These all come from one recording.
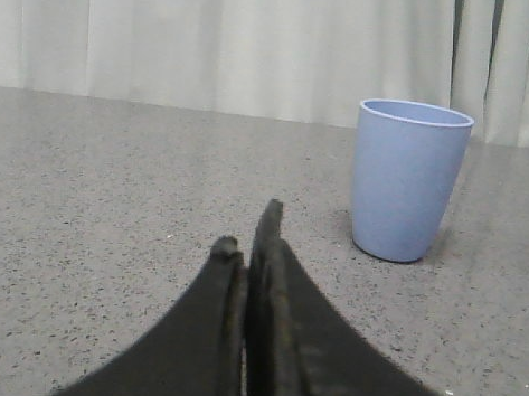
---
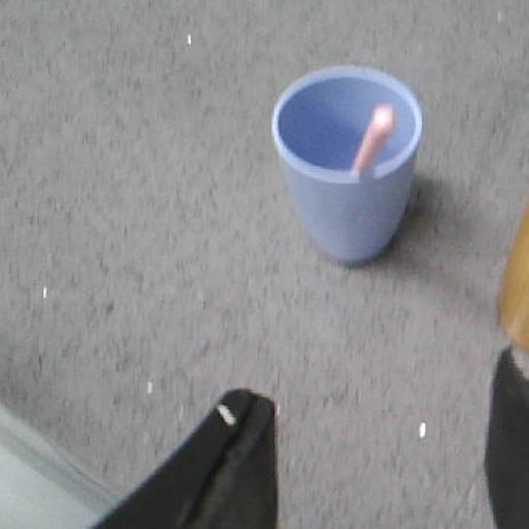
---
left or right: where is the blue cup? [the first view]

Right.

